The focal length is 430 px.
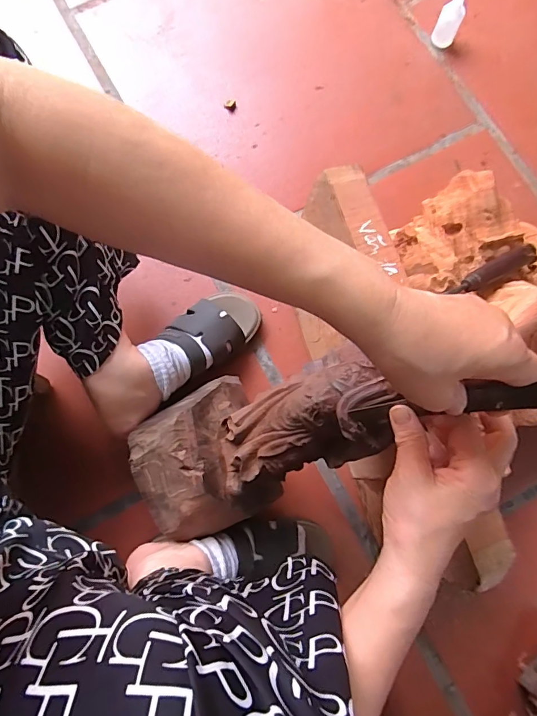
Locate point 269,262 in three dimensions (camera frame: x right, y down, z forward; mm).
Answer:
(0, -48, 222)

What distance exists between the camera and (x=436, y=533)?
0.28 metres

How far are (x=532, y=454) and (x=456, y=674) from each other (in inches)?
11.98

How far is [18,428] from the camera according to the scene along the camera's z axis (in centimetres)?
43.8

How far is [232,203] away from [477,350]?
0.15 m

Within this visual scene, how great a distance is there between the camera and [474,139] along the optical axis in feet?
2.43

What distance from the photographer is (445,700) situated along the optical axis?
555 mm

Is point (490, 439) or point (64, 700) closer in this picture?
point (64, 700)

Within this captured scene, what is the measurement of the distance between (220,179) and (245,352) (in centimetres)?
42.1

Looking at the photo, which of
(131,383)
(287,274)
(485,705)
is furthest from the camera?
(485,705)

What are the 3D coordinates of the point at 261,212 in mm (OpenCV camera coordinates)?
(-4, -72, 217)

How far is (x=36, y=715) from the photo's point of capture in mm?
153

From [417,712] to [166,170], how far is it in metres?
0.68

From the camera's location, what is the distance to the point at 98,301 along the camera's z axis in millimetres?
464

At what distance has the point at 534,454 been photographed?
62.5 centimetres

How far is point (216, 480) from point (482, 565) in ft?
0.82

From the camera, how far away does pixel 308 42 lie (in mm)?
745

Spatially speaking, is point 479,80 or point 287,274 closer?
point 287,274

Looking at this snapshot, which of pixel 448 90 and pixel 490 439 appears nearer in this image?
pixel 490 439

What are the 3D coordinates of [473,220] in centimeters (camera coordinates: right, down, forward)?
(24.0, -16.1, 52.9)

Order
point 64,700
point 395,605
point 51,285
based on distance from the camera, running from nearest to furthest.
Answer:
1. point 64,700
2. point 395,605
3. point 51,285

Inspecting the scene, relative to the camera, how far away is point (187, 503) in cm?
45.4

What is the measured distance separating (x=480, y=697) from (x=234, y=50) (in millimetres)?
1011
